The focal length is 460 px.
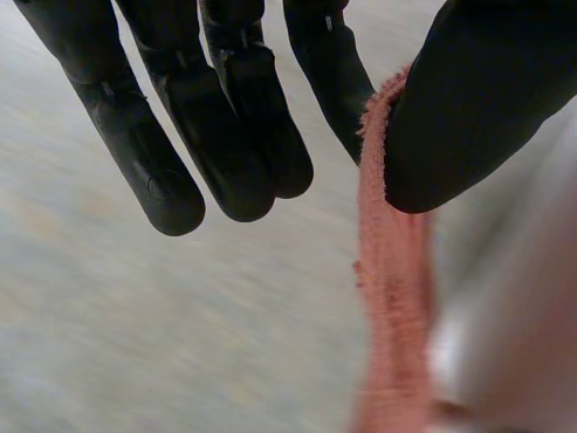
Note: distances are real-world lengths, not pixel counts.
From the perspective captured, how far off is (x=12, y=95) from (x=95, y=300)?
10.02 inches

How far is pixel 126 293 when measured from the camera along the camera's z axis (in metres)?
0.512

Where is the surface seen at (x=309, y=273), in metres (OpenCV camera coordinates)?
(0.025, 0.067, 0.538)

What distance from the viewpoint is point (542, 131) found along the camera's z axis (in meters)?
0.600

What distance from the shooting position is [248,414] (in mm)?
507

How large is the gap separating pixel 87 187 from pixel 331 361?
1.123 feet

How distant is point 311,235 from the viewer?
54.5 centimetres

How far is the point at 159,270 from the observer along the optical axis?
0.520 m

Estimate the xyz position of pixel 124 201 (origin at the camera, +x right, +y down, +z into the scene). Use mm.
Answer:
(-187, -16, 527)

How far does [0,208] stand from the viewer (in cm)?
51.1

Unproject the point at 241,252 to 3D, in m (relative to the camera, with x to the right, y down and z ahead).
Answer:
(-0.054, 0.042, 0.533)

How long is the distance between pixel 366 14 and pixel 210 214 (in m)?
0.330

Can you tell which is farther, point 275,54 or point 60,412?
point 275,54

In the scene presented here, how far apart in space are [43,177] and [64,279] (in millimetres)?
118

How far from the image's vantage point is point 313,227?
547 millimetres

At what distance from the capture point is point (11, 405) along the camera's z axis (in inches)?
19.02

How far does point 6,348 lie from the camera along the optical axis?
0.491 metres

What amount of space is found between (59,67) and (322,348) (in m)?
0.448

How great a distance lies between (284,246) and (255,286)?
0.057m
